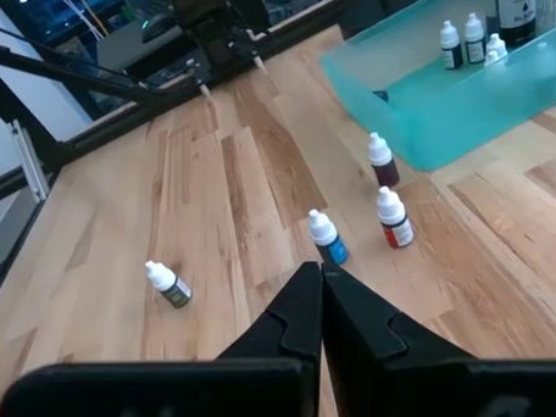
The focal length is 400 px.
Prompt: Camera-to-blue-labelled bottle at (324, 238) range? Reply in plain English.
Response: 27.3 centimetres.

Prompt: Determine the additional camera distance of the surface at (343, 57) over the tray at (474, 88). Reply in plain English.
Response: Around 14.5 centimetres deeper.

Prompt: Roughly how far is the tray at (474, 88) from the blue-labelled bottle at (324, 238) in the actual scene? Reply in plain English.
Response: Best guess: 15.2 centimetres.

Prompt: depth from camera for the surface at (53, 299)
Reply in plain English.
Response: Roughly 42.3 centimetres from the viewpoint.

